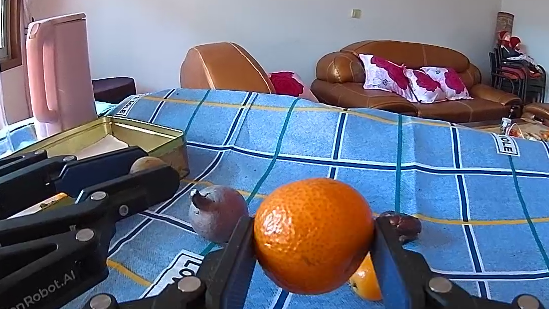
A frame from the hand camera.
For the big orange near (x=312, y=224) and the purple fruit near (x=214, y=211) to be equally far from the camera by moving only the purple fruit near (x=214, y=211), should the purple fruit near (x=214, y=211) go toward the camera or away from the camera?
Toward the camera.
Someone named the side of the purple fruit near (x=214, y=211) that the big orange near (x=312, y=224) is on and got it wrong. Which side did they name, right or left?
Left.
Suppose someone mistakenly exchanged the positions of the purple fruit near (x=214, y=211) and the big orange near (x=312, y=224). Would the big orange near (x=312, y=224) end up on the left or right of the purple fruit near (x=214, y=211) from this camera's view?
Left.
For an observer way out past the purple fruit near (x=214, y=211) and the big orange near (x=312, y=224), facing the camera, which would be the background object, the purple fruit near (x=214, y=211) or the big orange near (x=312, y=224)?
The big orange.
